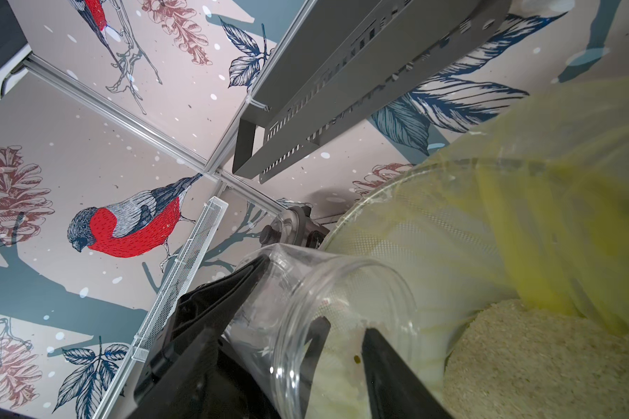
Would the moldy rice at pixel <537, 362> appear on the left or right if this photo were shown mirrored?
left
Is the moldy rice at pixel <537, 362> neither left of the centre nor in the exact middle of the photo?
yes
Which side of the photo is the yellow bag at pixel <556, 215> on, left or right?
right
